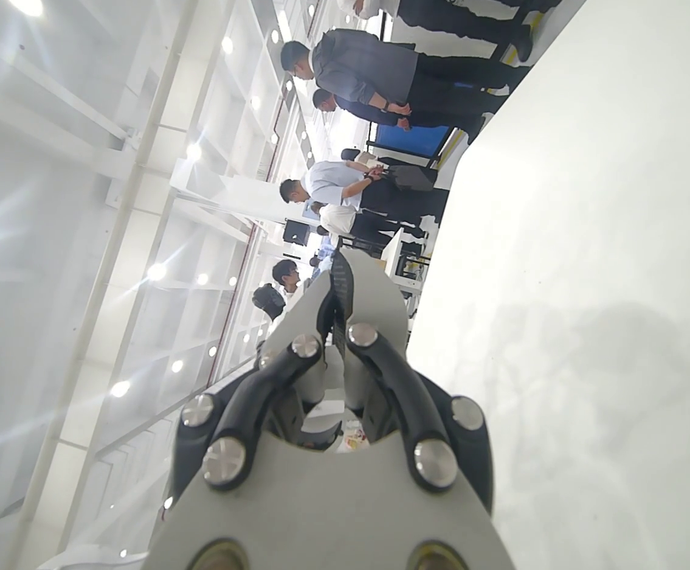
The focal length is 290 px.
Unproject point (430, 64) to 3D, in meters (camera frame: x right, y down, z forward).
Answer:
(0.573, -1.461, 1.759)

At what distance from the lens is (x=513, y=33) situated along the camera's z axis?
1665 millimetres

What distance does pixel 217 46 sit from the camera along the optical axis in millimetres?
2706

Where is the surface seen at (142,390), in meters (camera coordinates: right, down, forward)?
(-2.542, 1.332, 3.450)

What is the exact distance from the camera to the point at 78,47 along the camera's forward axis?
2.036m

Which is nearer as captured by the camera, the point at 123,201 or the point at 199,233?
the point at 123,201

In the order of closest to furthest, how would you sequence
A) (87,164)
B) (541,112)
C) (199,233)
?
(541,112) < (87,164) < (199,233)

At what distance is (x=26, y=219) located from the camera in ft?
6.751

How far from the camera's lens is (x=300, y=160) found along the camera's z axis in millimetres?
5156

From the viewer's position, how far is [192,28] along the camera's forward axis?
2658 mm

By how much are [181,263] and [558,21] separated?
409.6 cm

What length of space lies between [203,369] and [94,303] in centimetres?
234.3

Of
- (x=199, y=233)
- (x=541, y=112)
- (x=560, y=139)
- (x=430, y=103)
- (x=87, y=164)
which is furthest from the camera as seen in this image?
(x=199, y=233)

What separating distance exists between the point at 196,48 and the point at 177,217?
1.786 metres

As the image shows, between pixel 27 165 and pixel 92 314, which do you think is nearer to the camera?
pixel 27 165

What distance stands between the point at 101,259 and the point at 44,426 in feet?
5.461

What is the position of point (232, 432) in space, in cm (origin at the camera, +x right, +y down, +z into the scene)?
(-2.5, 3.4, 6.3)

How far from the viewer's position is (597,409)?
0.166m

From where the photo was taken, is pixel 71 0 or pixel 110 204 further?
pixel 110 204

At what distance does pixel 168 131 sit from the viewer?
2.658 meters

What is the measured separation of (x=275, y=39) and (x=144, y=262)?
361.9cm

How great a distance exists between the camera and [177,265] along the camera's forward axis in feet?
11.496

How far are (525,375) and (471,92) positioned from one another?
2.207 meters
